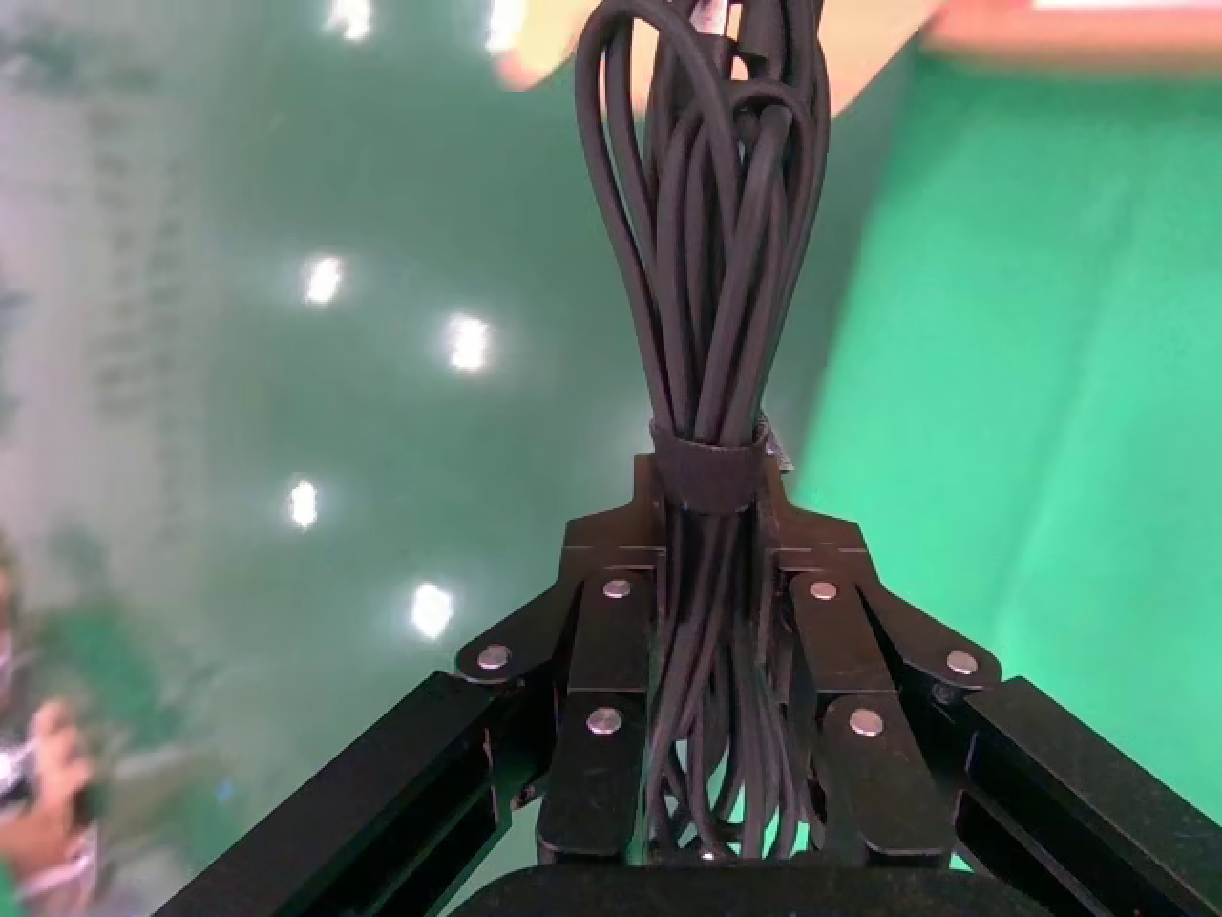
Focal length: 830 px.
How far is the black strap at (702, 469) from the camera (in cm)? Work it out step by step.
Real size ≈ 1.9 cm
Edge pixels: (657, 469), (764, 469)
Apparent size = 764 - 657 = 107 px
Depth = focal length * real size / apparent size = 830 * 1.9 / 107 = 14.7 cm
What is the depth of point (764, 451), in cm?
14.9
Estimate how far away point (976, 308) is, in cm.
35.2
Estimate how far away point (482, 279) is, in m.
0.555
